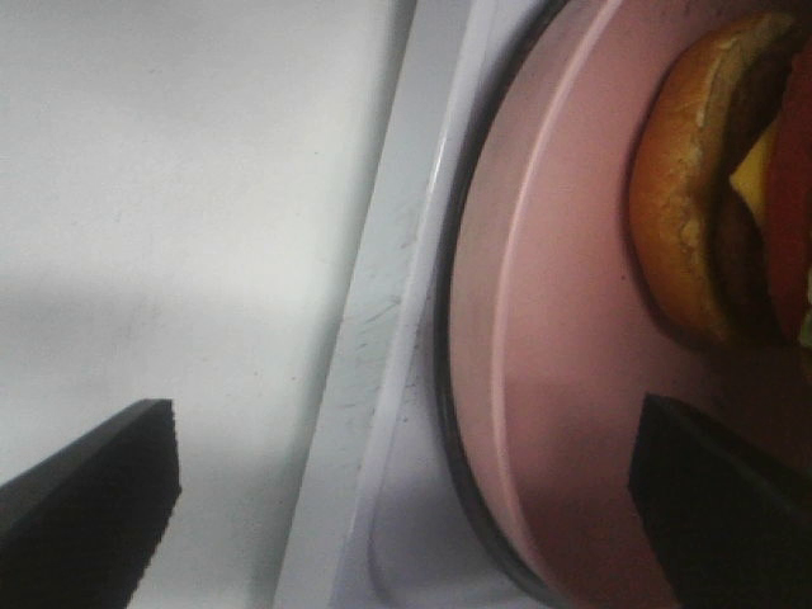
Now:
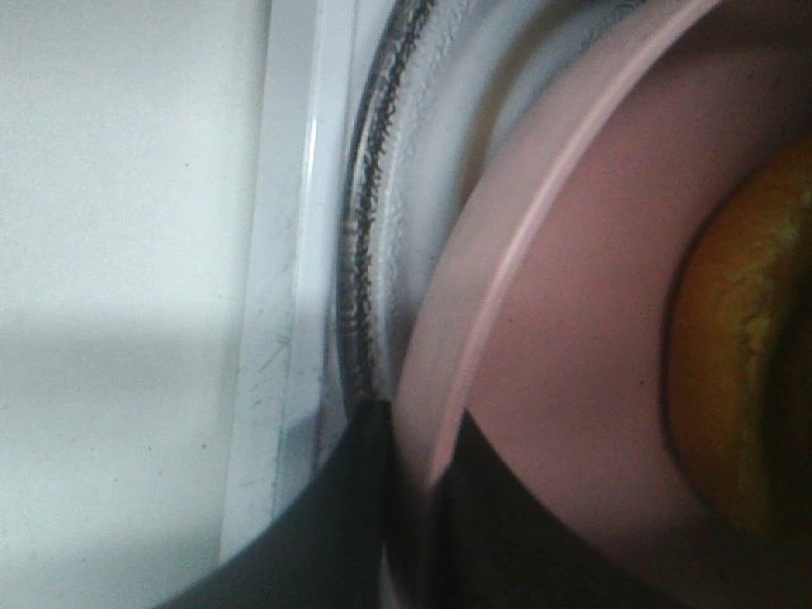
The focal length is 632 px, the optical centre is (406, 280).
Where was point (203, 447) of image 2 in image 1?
[294, 380]
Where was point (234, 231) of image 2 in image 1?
[341, 210]
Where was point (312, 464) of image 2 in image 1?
[399, 400]
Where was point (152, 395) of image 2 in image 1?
[264, 332]
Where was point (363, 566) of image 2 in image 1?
on the gripper
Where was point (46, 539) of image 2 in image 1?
[173, 433]
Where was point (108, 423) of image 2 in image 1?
[230, 348]
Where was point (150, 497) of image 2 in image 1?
[250, 413]
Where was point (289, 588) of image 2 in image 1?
on the gripper
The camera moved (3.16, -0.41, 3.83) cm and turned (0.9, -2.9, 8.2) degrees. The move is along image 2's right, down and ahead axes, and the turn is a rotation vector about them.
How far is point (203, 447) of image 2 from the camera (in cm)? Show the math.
Same point in image 1: (294, 380)
Lens distortion: small
Corrected for the turn = (294, 380) rotated by (-0.9, 2.9, -8.2) degrees = (342, 402)
Shift in x = 342 - 203 = 139 px
Pixels from centre = 342 - 406 = -64 px
Depth = (focal length × move right - pixels from centre × move ahead) / shift = (632 × 3.16 - (-64) × 3.83) / 139 = (1997.12 - (-245.12)) / 139 = 2242.24 / 139 = 16.1 cm
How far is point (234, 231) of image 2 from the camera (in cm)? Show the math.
Same point in image 1: (341, 210)
Lens distortion: small
Corrected for the turn = (341, 210) rotated by (-0.9, 2.9, -8.2) degrees = (365, 228)
Shift in x = 365 - 234 = 131 px
Pixels from centre = 365 - 406 = -41 px
Depth = (focal length × move right - pixels from centre × move ahead) / shift = (632 × 3.16 - (-41) × 3.83) / 131 = (1997.12 - (-157.03)) / 131 = 2154.15 / 131 = 16.4 cm
